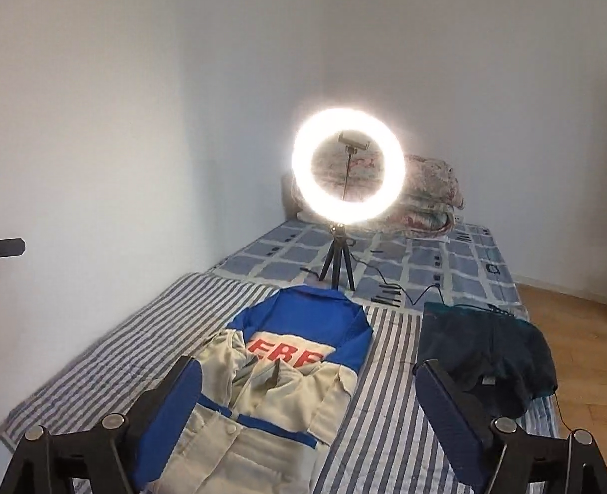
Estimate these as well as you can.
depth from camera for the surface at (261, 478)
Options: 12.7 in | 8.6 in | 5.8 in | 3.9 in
12.7 in
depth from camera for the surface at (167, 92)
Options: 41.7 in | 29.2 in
29.2 in
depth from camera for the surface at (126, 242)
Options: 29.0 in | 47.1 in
29.0 in
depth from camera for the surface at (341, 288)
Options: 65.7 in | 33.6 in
33.6 in
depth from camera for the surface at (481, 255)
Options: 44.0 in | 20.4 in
44.0 in
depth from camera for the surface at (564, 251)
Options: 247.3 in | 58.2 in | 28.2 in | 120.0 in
58.2 in
